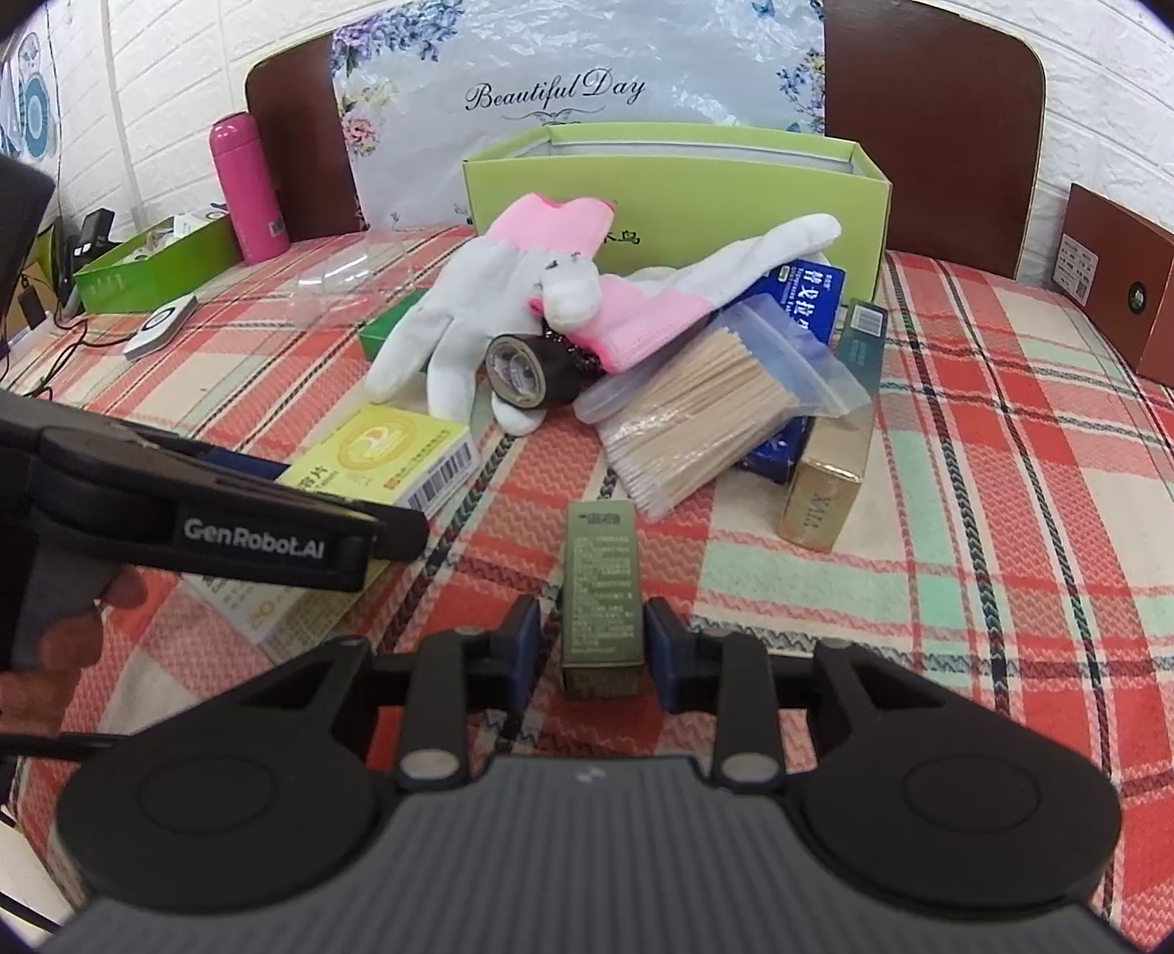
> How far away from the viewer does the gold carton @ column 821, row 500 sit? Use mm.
171 mm
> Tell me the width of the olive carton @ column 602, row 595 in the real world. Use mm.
21 mm
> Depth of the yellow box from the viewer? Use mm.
209 mm
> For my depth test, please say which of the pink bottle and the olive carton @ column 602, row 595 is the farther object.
the pink bottle
